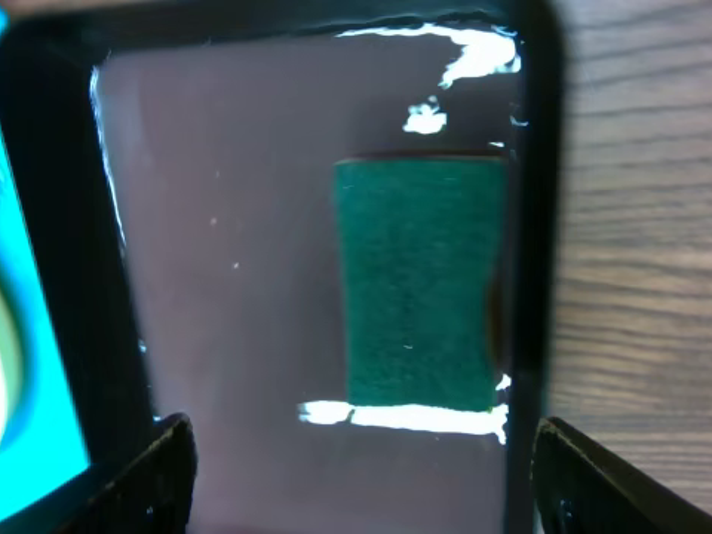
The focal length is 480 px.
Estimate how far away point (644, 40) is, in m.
0.154
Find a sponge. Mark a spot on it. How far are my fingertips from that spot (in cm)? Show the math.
Where the fingertips would meet: pixel (360, 441), depth ≈ 9.5 cm
Sponge: pixel (420, 205), depth ≈ 15.6 cm
Ahead = object depth - fingertip depth = 15.6 - 9.5 = 6.1 cm
Right of the fingertips ≈ 1.9 cm
Down from the fingertips ≈ -5.4 cm
Straight-line distance = sqrt(ahead^2 + right^2 + down^2) = sqrt(6.1^2 + 1.9^2 + (-5.4)^2) = 8.4 cm
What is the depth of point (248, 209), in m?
0.199
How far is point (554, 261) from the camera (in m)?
0.182
